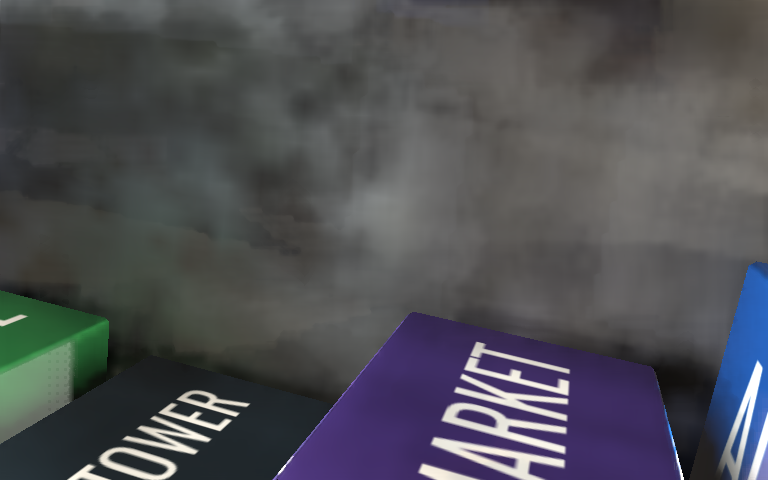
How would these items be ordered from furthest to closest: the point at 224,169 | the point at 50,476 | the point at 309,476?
the point at 224,169, the point at 50,476, the point at 309,476

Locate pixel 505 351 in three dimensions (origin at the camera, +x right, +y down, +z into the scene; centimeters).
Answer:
(3.2, 2.9, 18.5)

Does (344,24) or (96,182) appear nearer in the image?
(344,24)

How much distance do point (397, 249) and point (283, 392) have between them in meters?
0.058

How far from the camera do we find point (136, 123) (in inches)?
9.54

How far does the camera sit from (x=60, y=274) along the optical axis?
0.864ft

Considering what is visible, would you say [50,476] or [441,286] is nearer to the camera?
[50,476]

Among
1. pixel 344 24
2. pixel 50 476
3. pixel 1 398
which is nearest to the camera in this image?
pixel 50 476

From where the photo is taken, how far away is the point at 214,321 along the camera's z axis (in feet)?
0.817

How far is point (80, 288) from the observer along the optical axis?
0.262 meters

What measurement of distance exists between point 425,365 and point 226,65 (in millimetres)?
123

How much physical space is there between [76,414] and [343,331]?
0.085 meters

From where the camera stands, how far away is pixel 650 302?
0.207 meters

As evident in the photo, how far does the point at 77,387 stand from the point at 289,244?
0.268 ft

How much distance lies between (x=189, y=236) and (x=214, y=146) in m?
0.033

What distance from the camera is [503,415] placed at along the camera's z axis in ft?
0.488

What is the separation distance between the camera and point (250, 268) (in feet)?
0.791

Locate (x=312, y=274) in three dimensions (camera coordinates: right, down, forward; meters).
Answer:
(-0.024, 0.012, 0.235)

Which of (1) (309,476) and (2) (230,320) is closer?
(1) (309,476)

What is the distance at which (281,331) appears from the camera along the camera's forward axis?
24.2 cm

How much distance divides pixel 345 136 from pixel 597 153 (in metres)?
0.077

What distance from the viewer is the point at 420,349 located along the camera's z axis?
17.8 cm

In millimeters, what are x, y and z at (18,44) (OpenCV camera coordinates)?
(-130, -69, 249)
